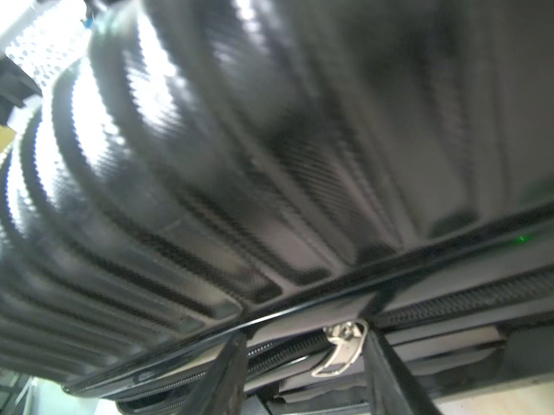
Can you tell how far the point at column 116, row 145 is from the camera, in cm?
About 6.1 cm
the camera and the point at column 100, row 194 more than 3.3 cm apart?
Yes
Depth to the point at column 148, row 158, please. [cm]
About 6.1 cm
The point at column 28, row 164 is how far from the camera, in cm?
About 7.6 cm
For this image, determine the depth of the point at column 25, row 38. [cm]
About 46.9 cm
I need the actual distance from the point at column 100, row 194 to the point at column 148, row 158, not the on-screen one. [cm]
About 2.1 cm
